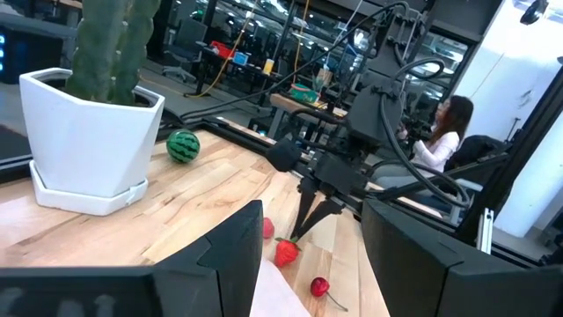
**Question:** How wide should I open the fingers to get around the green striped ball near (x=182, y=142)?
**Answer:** 5.8 centimetres

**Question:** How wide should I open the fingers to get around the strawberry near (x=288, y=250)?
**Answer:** 3.0 centimetres

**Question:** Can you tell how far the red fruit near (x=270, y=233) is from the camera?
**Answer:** 42.9 centimetres

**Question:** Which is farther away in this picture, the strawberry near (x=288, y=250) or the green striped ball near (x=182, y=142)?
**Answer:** The green striped ball

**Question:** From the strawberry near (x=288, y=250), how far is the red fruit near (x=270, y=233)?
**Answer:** 5.6 centimetres

